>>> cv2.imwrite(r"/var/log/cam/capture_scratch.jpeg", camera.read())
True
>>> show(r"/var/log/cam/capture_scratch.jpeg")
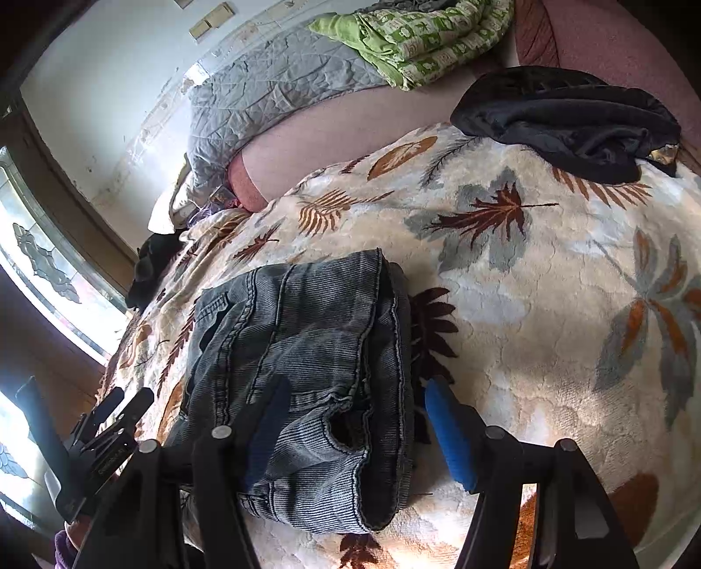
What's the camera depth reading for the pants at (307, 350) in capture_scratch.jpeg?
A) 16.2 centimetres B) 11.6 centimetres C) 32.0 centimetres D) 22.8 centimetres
A
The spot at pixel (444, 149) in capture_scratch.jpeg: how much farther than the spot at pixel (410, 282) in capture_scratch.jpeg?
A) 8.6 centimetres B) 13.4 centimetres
B
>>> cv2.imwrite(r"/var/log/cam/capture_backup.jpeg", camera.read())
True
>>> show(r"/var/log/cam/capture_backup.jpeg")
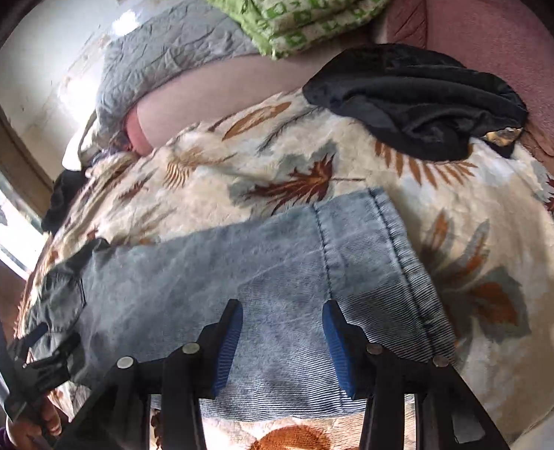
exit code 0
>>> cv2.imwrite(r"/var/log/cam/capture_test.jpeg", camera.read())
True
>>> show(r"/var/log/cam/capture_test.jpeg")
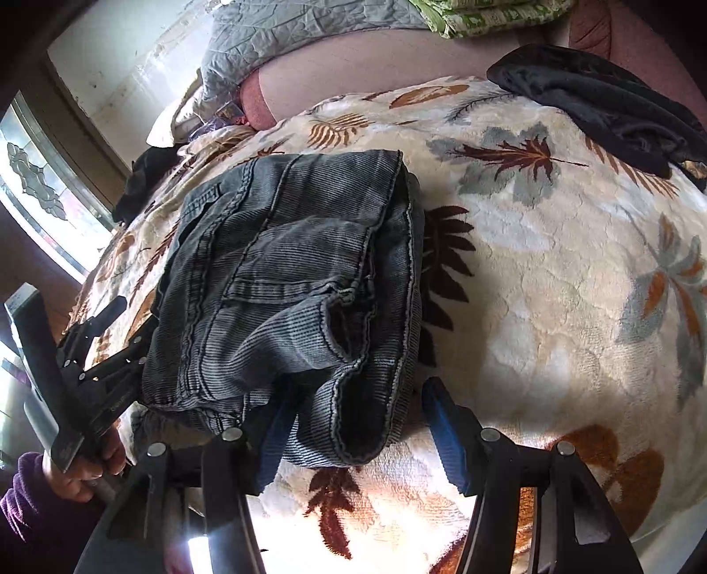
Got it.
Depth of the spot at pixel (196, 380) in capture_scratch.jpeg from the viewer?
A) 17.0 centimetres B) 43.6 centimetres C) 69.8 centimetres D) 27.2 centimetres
A
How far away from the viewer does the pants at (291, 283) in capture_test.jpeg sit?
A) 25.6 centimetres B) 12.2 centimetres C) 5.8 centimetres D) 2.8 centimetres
B
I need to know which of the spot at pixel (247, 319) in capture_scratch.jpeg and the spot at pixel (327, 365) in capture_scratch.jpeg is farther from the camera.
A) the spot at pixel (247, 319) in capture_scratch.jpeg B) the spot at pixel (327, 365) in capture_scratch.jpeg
A
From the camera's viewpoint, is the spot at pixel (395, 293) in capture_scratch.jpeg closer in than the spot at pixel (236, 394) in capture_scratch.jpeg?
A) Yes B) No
B
